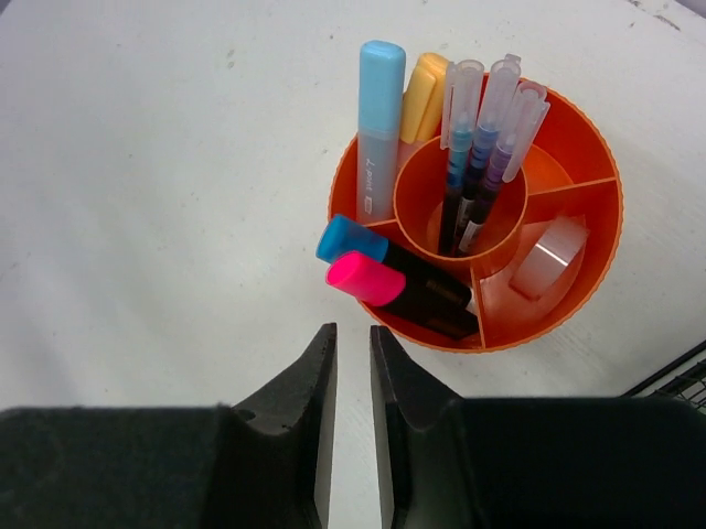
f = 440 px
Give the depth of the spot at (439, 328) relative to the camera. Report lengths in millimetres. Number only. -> 231
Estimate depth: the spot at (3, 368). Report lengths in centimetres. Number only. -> 43.5
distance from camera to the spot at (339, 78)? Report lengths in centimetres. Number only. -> 36.1
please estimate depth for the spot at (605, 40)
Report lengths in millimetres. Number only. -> 302
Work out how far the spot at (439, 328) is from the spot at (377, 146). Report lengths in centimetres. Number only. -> 10.4
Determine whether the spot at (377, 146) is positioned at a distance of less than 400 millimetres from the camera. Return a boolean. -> true
